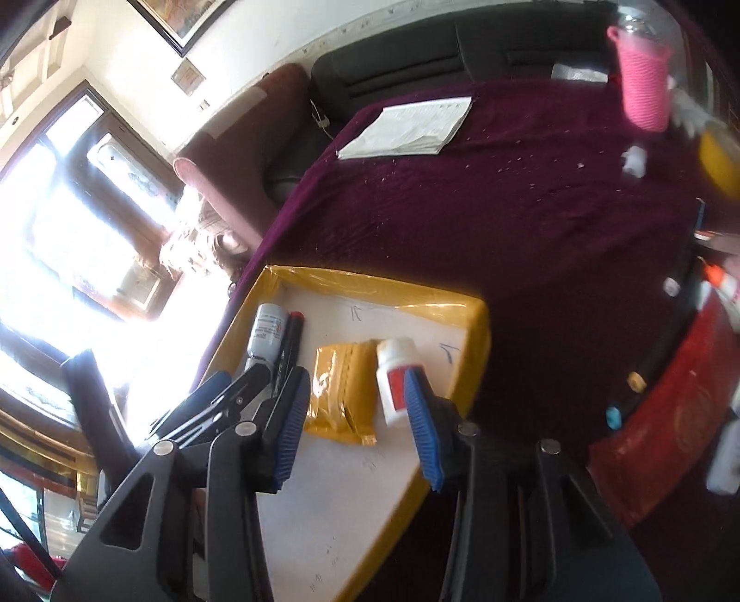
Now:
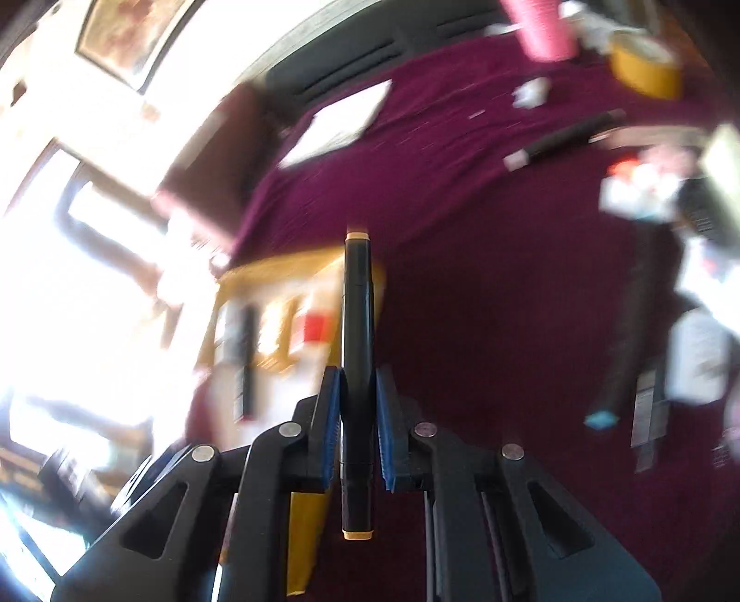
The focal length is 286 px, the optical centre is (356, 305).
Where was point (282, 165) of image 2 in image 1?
[338, 157]
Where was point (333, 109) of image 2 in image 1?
[403, 110]
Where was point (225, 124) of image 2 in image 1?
[264, 102]
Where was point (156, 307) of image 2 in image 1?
[151, 274]
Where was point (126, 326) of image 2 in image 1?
[118, 287]
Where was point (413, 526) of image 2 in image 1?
out of view
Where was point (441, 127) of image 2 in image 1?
[545, 167]
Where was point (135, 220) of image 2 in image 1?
[148, 181]
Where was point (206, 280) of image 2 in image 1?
[208, 258]
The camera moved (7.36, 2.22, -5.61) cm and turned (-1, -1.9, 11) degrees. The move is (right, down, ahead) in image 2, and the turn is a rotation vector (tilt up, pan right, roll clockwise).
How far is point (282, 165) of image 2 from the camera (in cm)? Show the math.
Match in image 1: (338, 157)
Lens distortion: too large to triangulate
Depth by eye ≈ 46.9 cm
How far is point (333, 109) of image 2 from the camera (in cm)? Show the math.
Match in image 1: (403, 110)
Lens distortion: too large to triangulate
Depth by eye ≈ 46.1 cm
